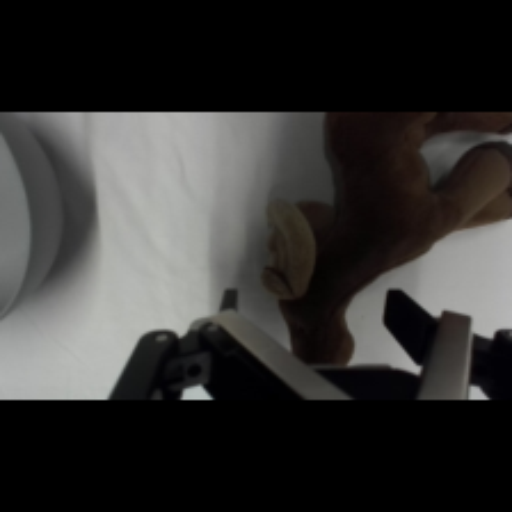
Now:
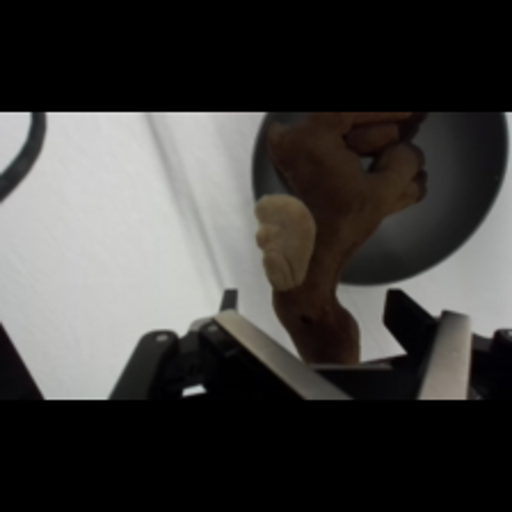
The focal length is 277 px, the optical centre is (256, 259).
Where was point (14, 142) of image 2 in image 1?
out of view
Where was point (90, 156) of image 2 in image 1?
out of view
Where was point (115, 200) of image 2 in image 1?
out of view
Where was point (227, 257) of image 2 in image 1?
out of view
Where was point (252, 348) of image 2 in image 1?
on the gripper
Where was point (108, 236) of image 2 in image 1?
out of view
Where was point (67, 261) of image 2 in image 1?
out of view
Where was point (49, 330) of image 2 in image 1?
out of view
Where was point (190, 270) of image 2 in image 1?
out of view
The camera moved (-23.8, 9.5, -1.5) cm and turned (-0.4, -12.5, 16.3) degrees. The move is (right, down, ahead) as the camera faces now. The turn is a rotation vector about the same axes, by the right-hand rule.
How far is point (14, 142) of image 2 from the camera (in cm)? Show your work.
Same point in image 1: out of view, so can't triangulate
Depth ≈ 29.4 cm
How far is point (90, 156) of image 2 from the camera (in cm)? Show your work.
Same point in image 1: out of view, so can't triangulate
Depth ≈ 29.0 cm
